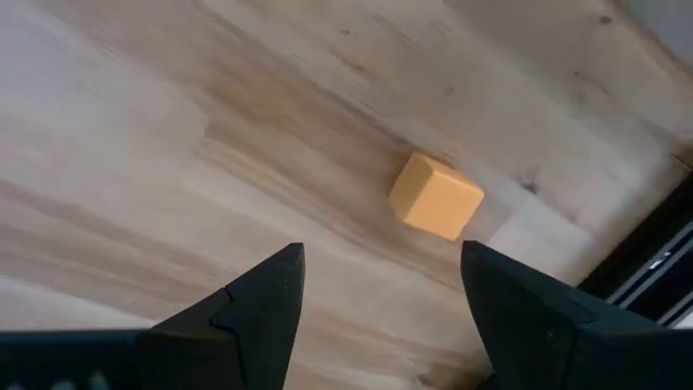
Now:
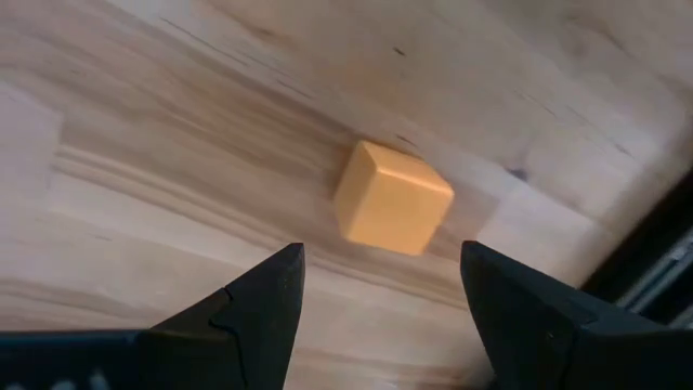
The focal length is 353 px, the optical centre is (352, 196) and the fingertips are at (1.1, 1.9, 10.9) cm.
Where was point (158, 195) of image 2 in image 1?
[261, 180]
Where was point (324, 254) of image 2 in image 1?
[370, 237]
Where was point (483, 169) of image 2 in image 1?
[503, 182]
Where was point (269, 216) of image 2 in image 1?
[338, 203]
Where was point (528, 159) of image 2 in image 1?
[539, 177]
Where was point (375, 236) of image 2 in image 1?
[425, 221]
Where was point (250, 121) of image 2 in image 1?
[339, 131]
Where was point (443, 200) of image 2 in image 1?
[475, 202]
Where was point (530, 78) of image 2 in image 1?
[544, 116]
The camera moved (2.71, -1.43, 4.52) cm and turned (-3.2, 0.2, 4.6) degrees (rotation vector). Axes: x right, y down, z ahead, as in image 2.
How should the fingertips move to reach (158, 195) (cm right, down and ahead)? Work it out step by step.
In image 1: (261, 180)
Lens distortion: small
Without the rotation = (261, 180) rotated by (3.2, -0.2, -4.6) degrees = (258, 168)
Parallax in x = 258 - 158 = 100 px
Pixels from centre = 258 - 352 = -94 px
Depth = (focal length * move right - pixels from centre * move ahead) / parallax = (353 * 2.71 - (-94) * 4.52) / 100 = (956.63 - (-424.88)) / 100 = 1381.51 / 100 = 13.8 cm
Right of the camera = (x - centre x) * depth / focal length = (158 - 352) * 13.8 / 353 = -7.6 cm
Down from the camera = (y - centre y) * depth / focal length = (195 - 196) * 13.8 / 353 = 0.0 cm
From the fingertips = (right, down, depth) - fingertips = (-7.6, 0.0, 13.8) - (1.1, 1.9, 10.9) = (-8.7, -1.9, 2.9) cm
Is that point where the fingertips would close? no
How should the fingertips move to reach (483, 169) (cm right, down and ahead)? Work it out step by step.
In image 1: (503, 182)
Lens distortion: small
Without the rotation = (503, 182) rotated by (3.2, -0.2, -4.6) degrees = (500, 150)
Parallax in y = 150 - 169 = -19 px
Pixels from centre = 150 - 196 = -46 px
Depth = (focal length * move down - pixels from centre * move ahead) / parallax = (353 * (-1.43) - (-46) * 4.52) / (-19) = (-504.79 - (-207.92)) / (-19) = -296.87 / (-19) = 15.6 cm
Right of the camera = (x - centre x) * depth / focal length = (483 - 352) * 15.6 / 353 = 5.8 cm
Down from the camera = (y - centre y) * depth / focal length = (169 - 196) * 15.6 / 353 = -1.2 cm
From the fingertips = (right, down, depth) - fingertips = (5.8, -1.2, 15.6) - (1.1, 1.9, 10.9) = (4.7, -3.1, 4.7) cm
Is that point where the fingertips would close? no
